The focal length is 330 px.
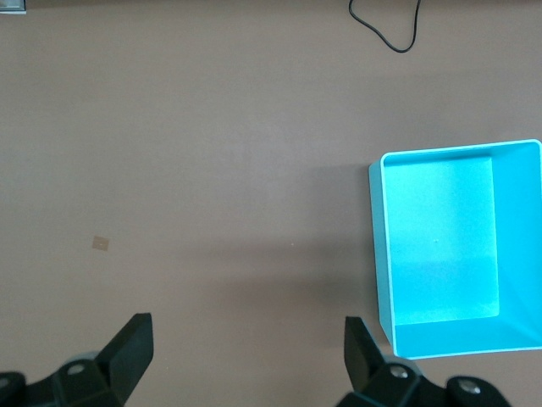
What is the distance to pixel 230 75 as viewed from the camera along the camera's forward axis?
0.584m

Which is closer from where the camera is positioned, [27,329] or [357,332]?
[357,332]

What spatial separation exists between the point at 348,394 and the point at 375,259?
1.735 ft

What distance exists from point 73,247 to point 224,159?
32.5cm

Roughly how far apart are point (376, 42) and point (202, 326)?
0.603 meters

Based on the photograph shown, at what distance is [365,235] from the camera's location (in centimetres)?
59.4

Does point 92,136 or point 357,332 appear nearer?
point 357,332

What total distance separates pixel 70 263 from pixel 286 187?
0.424 meters

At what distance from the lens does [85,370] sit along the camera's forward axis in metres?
0.106

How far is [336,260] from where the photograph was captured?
597 millimetres

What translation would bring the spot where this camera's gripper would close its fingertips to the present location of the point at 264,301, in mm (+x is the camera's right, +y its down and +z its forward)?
(-5, 118, 438)

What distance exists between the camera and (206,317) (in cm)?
60.5

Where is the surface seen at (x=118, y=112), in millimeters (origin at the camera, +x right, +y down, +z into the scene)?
(-281, -167, 590)

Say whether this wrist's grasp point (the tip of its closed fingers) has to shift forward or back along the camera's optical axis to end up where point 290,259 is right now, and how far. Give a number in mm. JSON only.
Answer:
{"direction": "forward", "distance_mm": 434}

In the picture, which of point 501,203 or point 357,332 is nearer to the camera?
point 357,332

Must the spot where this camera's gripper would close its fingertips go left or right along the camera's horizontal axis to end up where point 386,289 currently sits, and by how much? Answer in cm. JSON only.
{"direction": "right", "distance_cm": 19.4}

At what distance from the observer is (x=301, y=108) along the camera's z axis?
1.921ft

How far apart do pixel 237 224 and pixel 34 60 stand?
1.548 ft

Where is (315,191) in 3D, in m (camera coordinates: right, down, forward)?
(0.076, -0.025, 0.592)

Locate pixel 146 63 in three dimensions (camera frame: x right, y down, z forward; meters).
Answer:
(-0.228, -0.255, 0.585)

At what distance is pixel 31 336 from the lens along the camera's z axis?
0.611m

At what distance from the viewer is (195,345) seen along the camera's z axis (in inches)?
23.92

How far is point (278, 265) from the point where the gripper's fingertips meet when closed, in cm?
43.9

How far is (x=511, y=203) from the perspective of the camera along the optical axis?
1.791ft

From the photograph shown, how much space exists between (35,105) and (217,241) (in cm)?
41.4

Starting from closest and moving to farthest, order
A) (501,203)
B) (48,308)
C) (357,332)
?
(357,332), (501,203), (48,308)

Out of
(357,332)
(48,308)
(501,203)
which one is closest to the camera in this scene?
(357,332)
